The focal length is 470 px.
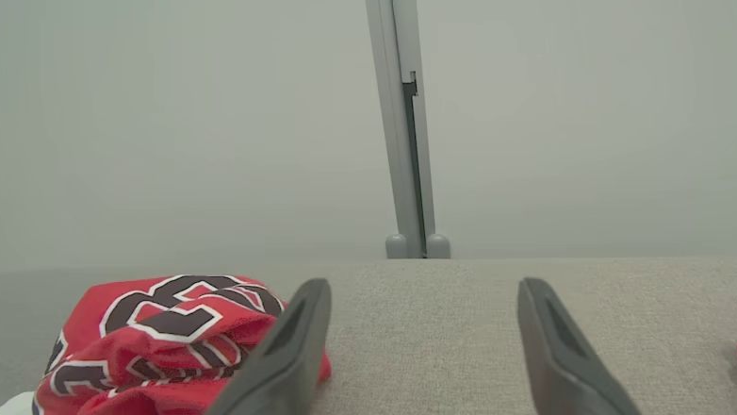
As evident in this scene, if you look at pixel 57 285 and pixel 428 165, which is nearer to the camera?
pixel 57 285

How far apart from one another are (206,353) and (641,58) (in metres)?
0.651

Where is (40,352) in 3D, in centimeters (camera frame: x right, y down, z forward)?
(-27.3, 12.1, 39.8)

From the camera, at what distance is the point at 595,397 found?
7.0 cm

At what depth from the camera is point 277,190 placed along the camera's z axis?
2.747ft

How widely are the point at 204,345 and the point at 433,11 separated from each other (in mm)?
586

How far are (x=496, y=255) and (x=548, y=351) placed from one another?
720 mm

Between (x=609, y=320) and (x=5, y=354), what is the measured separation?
49.6cm

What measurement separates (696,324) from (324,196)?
61.0 centimetres

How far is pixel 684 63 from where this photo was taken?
1.950 feet

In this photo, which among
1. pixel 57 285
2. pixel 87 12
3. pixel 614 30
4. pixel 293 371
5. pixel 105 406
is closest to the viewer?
pixel 293 371

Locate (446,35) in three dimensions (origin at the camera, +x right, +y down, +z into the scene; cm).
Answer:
(10.8, -24.1, 66.6)

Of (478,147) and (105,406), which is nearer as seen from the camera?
(105,406)

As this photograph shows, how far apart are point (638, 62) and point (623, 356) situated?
479mm

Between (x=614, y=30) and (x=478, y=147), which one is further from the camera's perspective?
(x=478, y=147)

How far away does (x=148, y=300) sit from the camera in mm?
240

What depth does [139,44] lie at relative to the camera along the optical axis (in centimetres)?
79.2

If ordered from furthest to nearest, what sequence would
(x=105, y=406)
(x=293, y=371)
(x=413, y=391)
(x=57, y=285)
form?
(x=57, y=285), (x=413, y=391), (x=105, y=406), (x=293, y=371)

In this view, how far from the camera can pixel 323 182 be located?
0.808 metres

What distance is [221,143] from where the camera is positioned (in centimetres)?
82.7

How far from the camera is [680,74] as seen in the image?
0.600 m

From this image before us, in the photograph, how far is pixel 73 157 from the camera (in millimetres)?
914

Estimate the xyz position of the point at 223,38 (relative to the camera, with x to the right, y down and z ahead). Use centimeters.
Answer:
(-22.0, -25.6, 75.3)
